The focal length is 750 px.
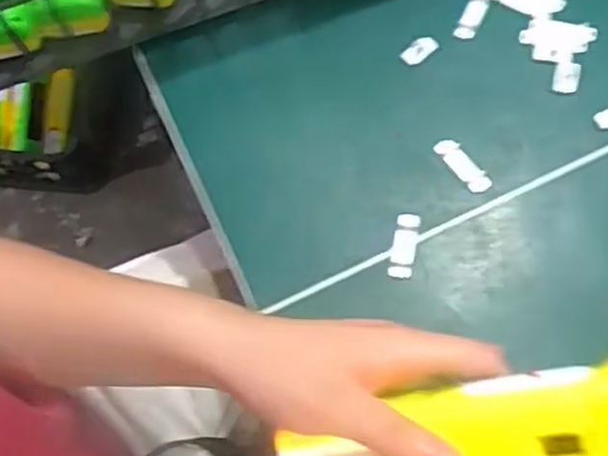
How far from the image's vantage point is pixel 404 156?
1.454 feet

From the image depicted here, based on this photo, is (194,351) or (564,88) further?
(564,88)

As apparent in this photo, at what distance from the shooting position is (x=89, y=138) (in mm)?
1174

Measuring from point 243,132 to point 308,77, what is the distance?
5.4 centimetres

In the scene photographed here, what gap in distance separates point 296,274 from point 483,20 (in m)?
0.201

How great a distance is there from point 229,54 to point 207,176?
83 mm

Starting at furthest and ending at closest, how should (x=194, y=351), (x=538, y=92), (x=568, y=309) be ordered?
1. (x=538, y=92)
2. (x=568, y=309)
3. (x=194, y=351)

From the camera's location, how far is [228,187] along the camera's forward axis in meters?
0.445

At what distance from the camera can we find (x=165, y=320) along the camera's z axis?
1.068 feet

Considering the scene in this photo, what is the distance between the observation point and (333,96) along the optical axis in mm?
460

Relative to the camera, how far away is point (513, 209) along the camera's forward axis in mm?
430

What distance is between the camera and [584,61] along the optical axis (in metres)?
0.457

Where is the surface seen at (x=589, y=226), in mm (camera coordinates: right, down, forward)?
(163, -1, 426)

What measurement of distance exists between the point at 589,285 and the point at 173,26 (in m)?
0.296

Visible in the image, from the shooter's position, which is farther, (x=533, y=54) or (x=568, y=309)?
(x=533, y=54)

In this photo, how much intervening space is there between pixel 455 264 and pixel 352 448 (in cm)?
16.0

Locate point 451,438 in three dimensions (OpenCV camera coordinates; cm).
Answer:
(5.3, 7.6, 27.4)

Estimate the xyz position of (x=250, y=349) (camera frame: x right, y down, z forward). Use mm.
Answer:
(-21, 49, 306)

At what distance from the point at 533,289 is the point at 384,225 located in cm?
9.0

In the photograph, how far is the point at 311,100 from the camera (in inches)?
18.15

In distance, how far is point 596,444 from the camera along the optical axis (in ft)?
0.844

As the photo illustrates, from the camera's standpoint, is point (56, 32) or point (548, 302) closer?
point (548, 302)

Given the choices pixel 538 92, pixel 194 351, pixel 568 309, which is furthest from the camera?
pixel 538 92
